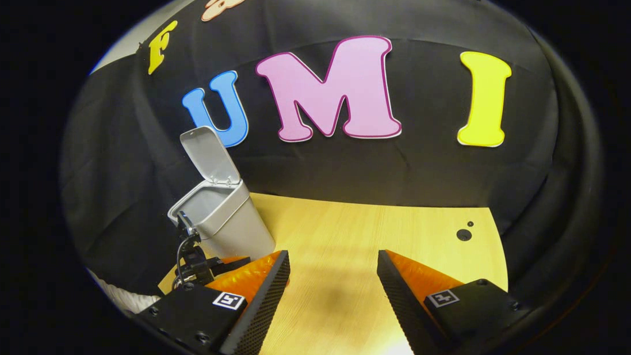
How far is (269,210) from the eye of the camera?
789mm

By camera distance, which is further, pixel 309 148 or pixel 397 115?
pixel 309 148

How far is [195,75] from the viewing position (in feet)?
1.657

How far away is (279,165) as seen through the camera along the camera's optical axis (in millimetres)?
678

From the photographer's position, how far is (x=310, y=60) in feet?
1.245

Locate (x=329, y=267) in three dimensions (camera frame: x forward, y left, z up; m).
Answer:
(0.482, -0.038, -0.303)

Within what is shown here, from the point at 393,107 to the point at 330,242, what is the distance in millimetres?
494

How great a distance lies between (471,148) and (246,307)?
57.8 centimetres

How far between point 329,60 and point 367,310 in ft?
2.323

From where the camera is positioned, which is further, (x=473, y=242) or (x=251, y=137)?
(x=251, y=137)

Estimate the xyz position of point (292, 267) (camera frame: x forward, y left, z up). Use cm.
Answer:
(50.8, 7.5, -31.9)

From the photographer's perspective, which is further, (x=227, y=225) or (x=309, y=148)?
(x=309, y=148)

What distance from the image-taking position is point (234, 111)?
569 millimetres

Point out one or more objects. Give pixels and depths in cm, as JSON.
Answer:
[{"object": "black cloth booth wall", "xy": [356, 164], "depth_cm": 55.4}, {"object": "lid", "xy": [207, 153], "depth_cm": 45.8}]

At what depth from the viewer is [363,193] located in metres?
0.636

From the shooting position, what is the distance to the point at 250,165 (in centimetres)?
73.7

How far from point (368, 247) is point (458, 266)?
0.961 ft

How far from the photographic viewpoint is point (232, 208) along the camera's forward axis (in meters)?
0.429
